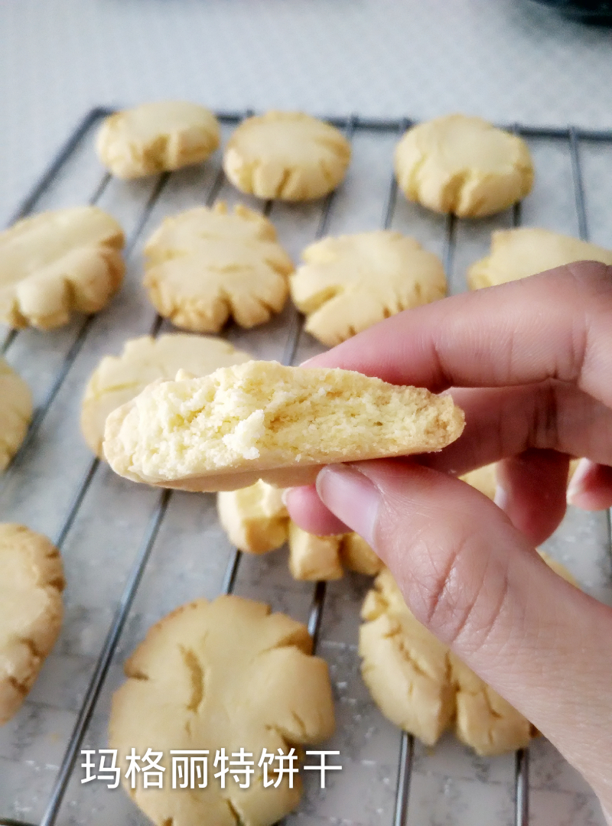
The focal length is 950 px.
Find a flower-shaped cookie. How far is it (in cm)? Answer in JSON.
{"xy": [432, 678], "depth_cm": 18.3}
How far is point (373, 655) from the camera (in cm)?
18.9
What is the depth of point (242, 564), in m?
0.210
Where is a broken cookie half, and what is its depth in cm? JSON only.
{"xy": [271, 425], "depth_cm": 13.8}
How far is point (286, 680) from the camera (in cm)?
18.3
